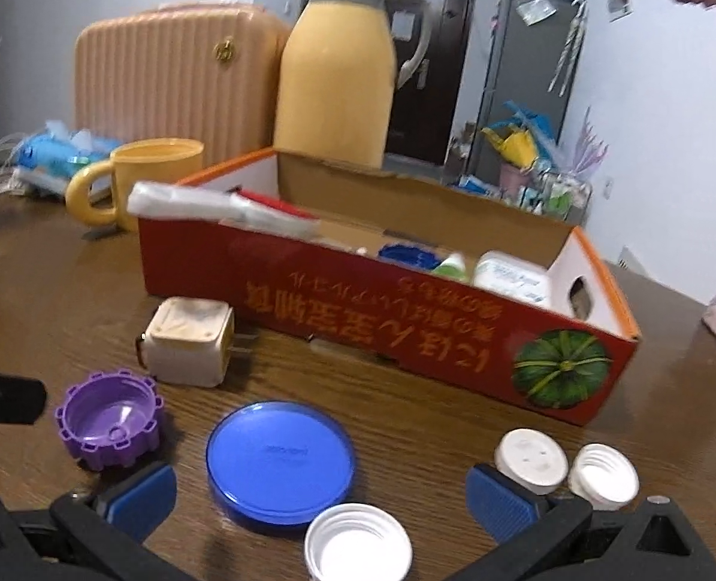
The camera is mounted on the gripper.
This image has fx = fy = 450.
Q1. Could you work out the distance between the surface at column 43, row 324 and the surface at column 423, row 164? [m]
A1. They're about 4.586 metres apart.

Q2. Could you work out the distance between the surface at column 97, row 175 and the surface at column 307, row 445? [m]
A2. They're about 0.337 metres apart.

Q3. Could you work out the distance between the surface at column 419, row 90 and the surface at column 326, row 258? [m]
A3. They're about 4.615 metres apart.

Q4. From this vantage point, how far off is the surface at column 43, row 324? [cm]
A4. Close to 25.8 centimetres.

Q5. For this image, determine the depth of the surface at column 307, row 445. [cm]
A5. The depth is 19.2 centimetres.

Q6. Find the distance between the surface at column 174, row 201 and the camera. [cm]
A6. 21.8 centimetres from the camera.

